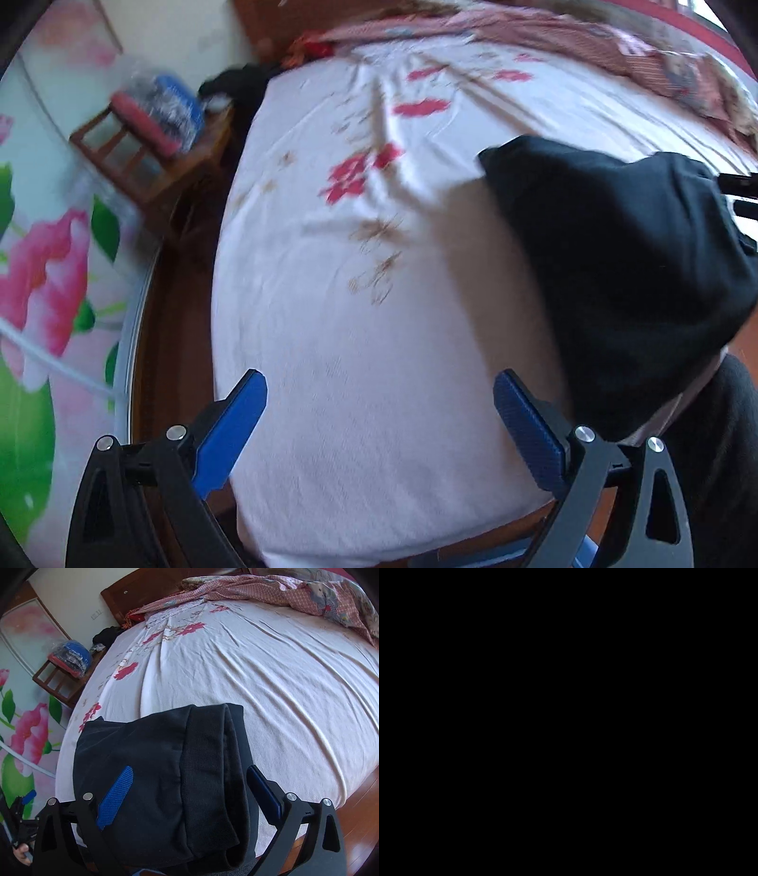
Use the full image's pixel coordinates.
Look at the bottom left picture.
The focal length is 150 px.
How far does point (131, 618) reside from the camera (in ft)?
3.30

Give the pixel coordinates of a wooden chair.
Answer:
[61, 679]

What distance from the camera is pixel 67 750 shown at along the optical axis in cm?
36.6

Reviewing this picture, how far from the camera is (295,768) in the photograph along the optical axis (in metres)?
0.14

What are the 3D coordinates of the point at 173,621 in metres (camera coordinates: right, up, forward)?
(-0.078, 0.524, 0.599)

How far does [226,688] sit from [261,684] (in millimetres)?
62

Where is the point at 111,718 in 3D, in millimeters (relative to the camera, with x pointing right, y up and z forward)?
(-197, 18, 328)

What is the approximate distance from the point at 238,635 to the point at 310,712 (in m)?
0.28

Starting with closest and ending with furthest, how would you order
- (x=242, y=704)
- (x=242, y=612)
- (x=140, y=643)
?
(x=242, y=704) < (x=242, y=612) < (x=140, y=643)

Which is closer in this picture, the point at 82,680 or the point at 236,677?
the point at 236,677

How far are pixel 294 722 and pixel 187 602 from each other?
1.06 m

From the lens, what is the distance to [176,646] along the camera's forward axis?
402mm

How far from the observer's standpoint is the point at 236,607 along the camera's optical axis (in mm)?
451

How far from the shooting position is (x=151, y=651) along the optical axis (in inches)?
18.02

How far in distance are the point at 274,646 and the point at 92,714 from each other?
52.0 cm

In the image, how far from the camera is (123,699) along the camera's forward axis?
350 millimetres

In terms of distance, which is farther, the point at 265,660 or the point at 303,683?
the point at 265,660

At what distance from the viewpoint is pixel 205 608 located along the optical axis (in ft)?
1.90

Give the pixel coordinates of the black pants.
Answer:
(165, 781)

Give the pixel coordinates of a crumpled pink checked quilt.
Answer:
(284, 594)

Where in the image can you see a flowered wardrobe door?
(26, 729)

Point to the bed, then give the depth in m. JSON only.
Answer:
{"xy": [284, 686], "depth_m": 0.198}
